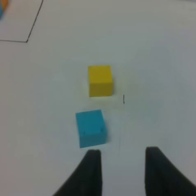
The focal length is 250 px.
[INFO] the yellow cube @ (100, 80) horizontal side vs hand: left
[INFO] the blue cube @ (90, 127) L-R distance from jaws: 2.8 cm left
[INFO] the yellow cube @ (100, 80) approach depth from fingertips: 30.0 cm
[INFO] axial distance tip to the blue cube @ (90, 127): 22.1 cm
